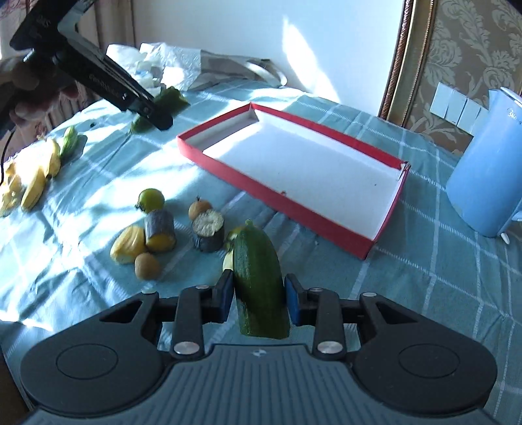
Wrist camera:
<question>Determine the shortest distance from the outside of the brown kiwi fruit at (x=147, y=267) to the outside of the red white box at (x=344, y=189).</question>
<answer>about 136mm</answer>
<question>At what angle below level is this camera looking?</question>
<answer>about 48°</answer>
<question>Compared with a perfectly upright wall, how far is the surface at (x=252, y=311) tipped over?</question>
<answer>about 52°</answer>
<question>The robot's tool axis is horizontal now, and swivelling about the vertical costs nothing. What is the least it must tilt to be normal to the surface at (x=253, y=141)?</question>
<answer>about 89°</answer>
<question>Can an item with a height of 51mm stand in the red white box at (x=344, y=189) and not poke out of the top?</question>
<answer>no</answer>
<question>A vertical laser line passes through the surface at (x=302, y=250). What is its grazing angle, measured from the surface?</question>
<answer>about 90°</answer>
